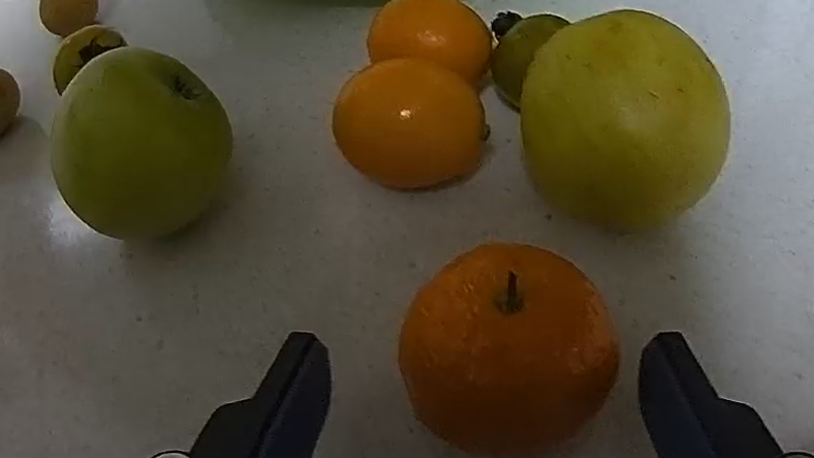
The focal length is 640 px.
[request] What's the orange located at (506,339)'s width, in millimetres?
[reply] 39 mm
